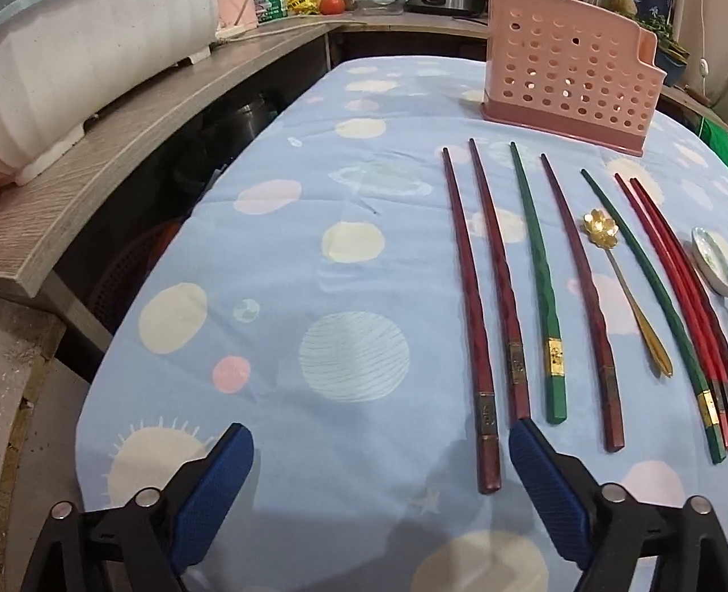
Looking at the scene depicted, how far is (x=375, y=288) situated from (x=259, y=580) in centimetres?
14.2

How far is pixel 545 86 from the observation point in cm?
25.0

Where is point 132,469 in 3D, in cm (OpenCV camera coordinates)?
(-10.8, 7.7, 12.0)

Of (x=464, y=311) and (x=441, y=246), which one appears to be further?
(x=441, y=246)

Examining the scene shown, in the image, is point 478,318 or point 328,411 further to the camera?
point 478,318

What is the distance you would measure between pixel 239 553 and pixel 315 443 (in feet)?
0.185

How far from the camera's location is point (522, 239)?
0.625 ft

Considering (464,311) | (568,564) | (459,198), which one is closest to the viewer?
(568,564)

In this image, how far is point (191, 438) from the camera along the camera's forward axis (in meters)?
0.130

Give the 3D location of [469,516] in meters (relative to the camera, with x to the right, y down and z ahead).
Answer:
(0.038, 0.080, 0.105)

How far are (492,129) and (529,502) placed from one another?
0.302 meters

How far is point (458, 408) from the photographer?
0.132 meters

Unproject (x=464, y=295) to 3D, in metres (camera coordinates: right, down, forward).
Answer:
(0.049, -0.001, 0.168)

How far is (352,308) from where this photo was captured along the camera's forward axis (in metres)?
0.167

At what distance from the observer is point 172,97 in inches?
9.92

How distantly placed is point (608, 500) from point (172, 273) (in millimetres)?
234

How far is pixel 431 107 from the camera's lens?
321 millimetres

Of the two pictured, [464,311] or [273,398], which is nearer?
[273,398]

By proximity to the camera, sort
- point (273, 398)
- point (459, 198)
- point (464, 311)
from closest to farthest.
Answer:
point (273, 398) → point (464, 311) → point (459, 198)

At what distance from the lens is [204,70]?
1.025ft

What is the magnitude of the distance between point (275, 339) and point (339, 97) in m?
0.320

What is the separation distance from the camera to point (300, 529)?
0.106 m

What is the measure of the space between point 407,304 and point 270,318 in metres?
0.068
